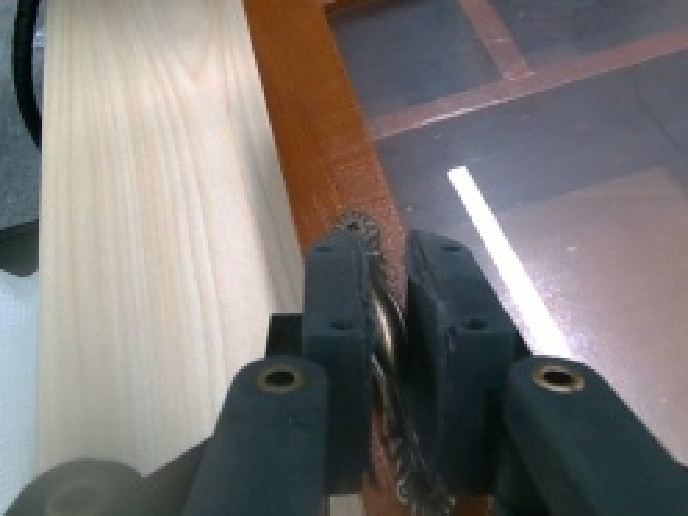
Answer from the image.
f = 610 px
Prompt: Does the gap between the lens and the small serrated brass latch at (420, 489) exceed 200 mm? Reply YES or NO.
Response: NO

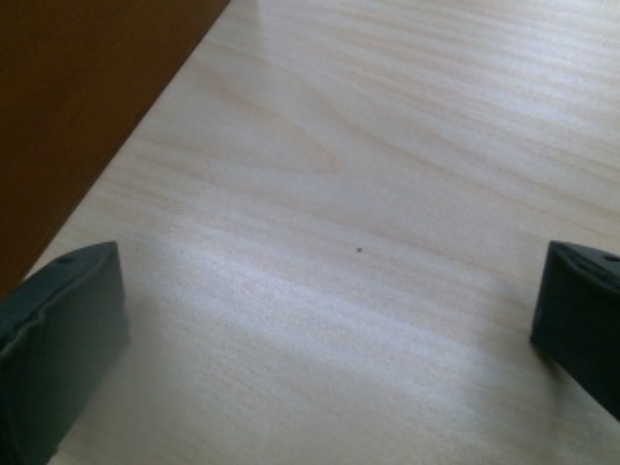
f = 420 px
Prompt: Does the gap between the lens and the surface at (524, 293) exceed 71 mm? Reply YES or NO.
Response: YES

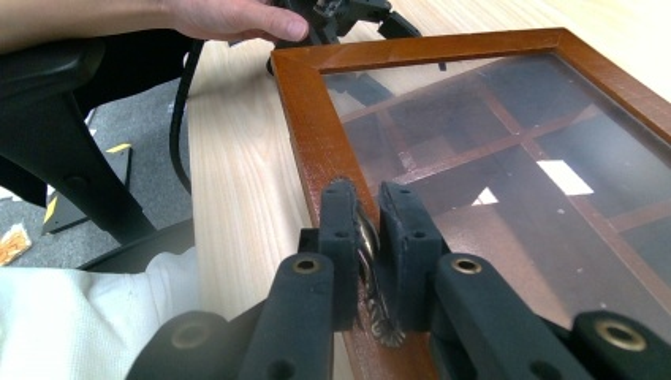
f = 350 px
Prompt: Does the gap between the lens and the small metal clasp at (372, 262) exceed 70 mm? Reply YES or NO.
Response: YES

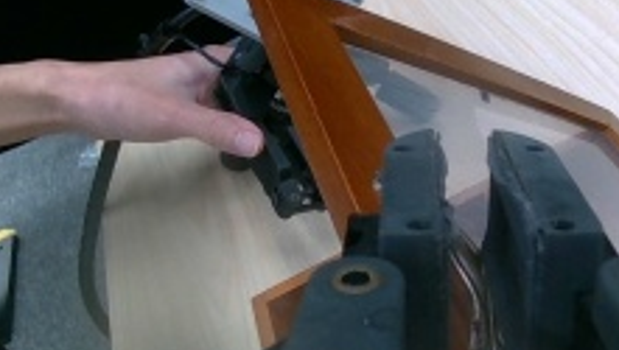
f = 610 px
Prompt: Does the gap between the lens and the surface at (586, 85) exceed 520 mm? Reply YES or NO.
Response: NO

